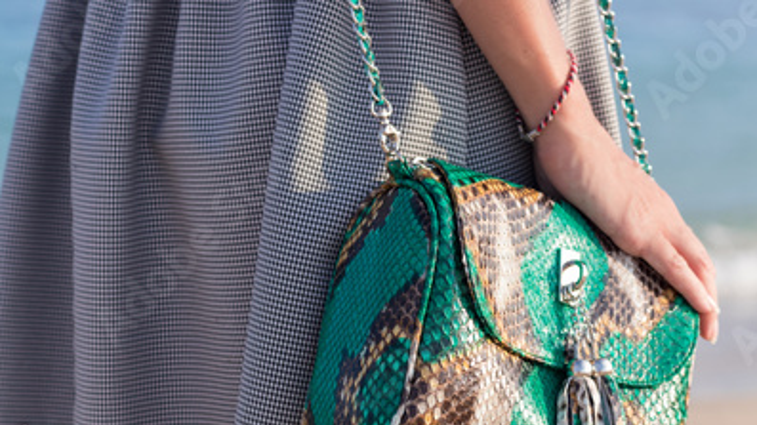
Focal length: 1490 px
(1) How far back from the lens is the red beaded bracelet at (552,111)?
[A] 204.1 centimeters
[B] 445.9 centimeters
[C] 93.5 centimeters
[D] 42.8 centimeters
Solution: [C] 93.5 centimeters
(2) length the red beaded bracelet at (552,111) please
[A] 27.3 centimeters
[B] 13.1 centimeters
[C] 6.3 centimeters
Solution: [C] 6.3 centimeters
